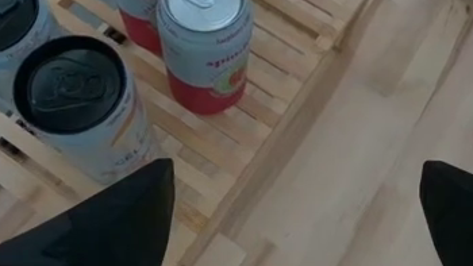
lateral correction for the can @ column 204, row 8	left
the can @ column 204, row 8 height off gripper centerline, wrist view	up 20 mm
